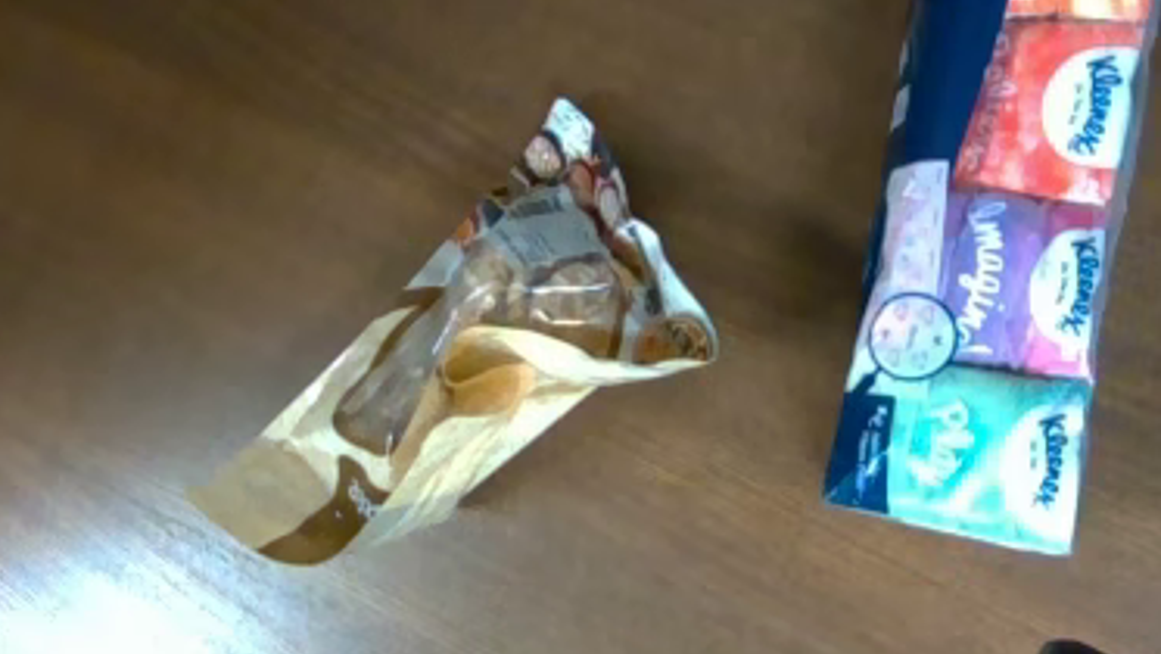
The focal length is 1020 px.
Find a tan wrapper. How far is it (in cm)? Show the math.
Pixel: (546, 312)
Edge pixels: (329, 557), (641, 223)
Size in pixels = √((641 − 329)² + (557 − 223)²) = 457 px
Real size ≈ 16.9 cm
Distance = focal length × real size / size in pixels = 1020 × 16.9 / 457 = 37.7 cm
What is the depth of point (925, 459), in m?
0.309
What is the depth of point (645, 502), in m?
0.399
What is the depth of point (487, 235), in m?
0.392
